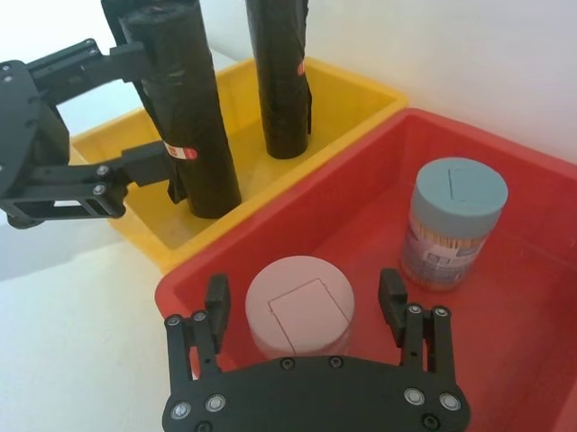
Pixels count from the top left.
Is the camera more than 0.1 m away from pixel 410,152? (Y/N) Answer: Y
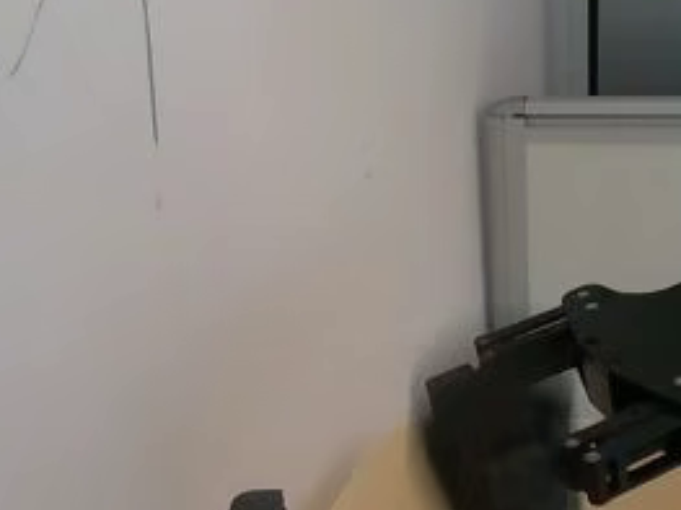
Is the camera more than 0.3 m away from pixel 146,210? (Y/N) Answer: Y
